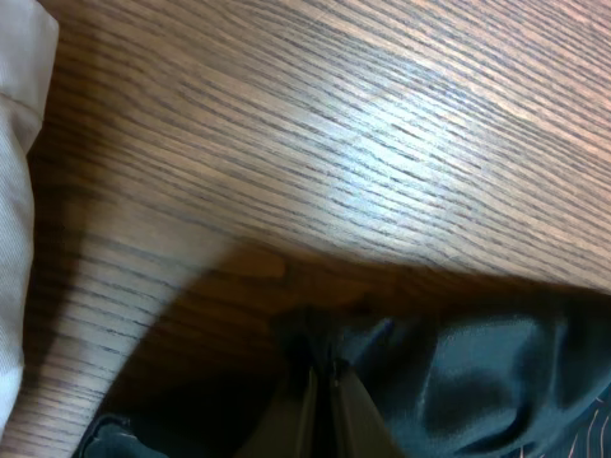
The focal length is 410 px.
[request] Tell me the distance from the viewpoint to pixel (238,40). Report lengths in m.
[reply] 0.145 meters
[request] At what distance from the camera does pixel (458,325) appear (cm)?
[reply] 16.8 centimeters
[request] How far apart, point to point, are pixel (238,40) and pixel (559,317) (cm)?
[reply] 17.2 centimeters
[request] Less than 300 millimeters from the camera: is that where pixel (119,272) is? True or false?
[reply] True
